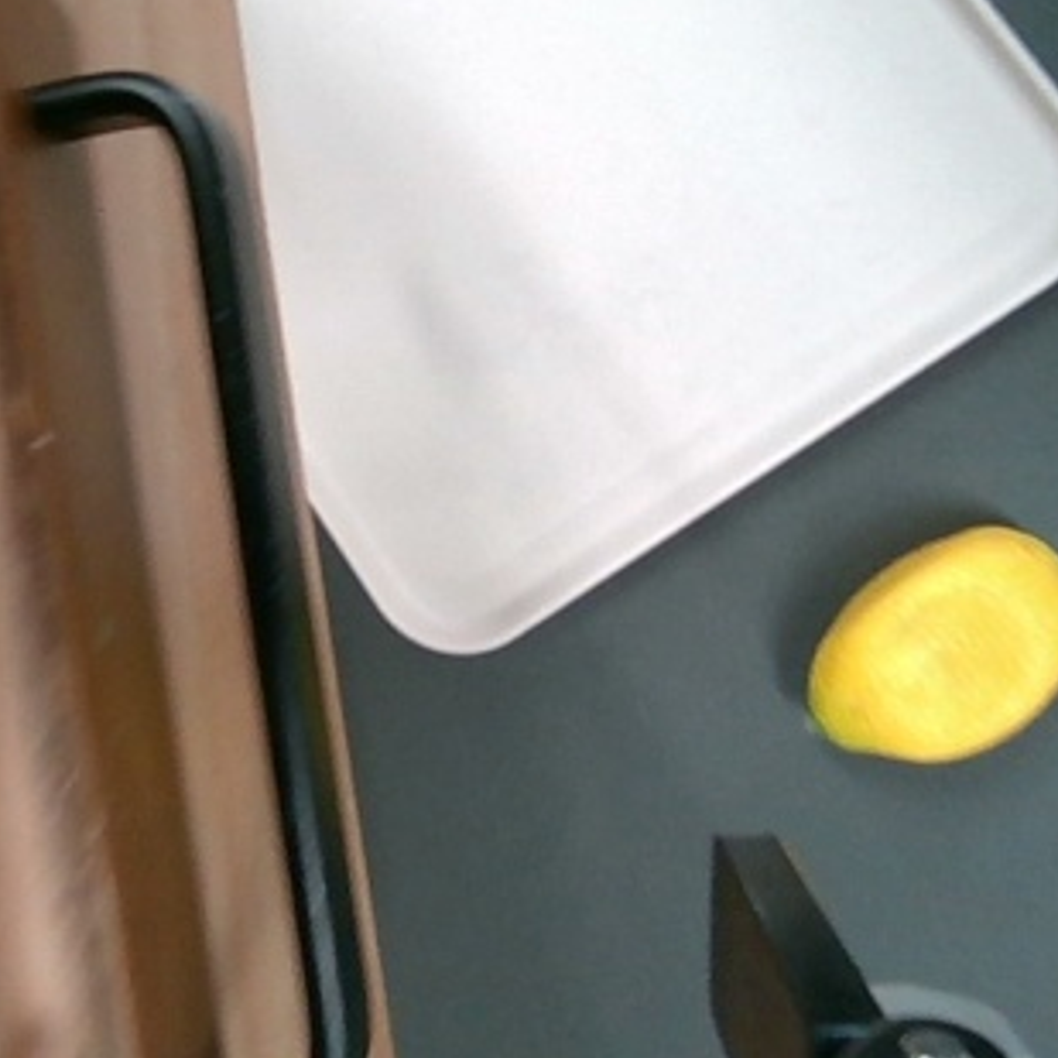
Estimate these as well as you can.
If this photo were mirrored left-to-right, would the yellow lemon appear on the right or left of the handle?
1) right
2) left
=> 2)
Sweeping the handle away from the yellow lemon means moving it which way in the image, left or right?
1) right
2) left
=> 2)
